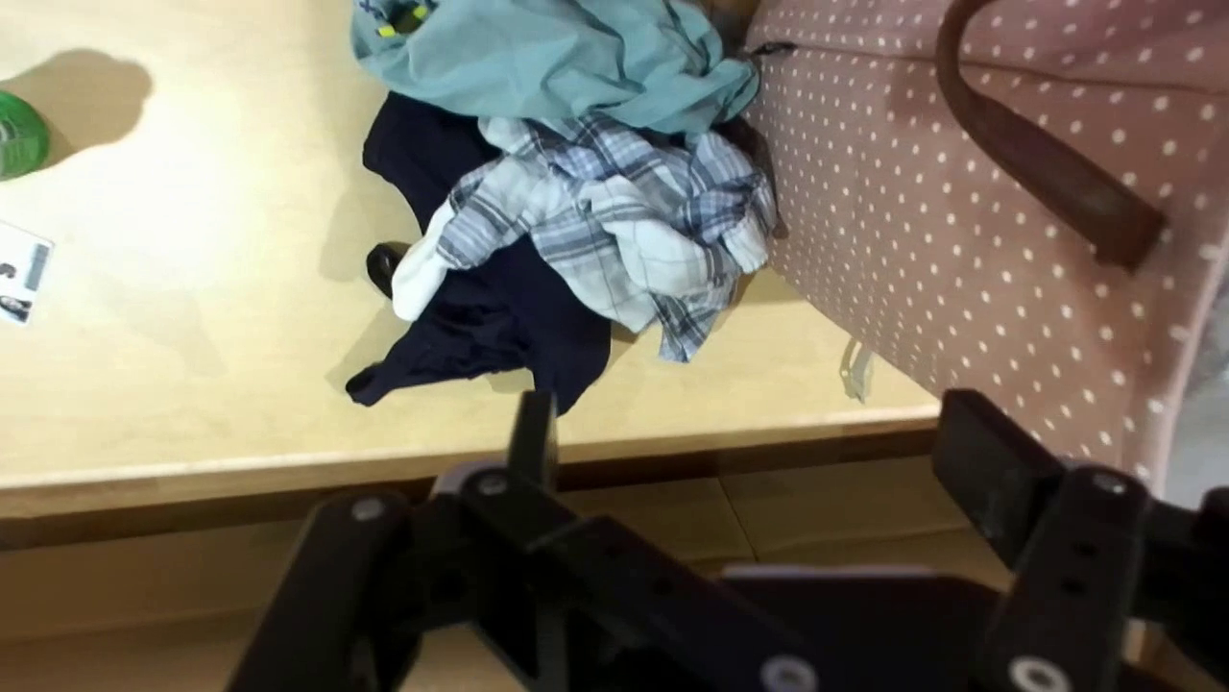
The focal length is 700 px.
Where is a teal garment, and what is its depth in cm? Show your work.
Position in the image: (543, 61)
Edges: (364, 66), (752, 66)
Apparent size = 752 − 364 = 388 px
True size ≈ 29.7 cm
Depth = focal length × true size / apparent size = 700 × 29.7 / 388 = 53.6 cm
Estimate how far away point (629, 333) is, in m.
0.71
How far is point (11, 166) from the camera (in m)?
0.53
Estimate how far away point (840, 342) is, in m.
0.75
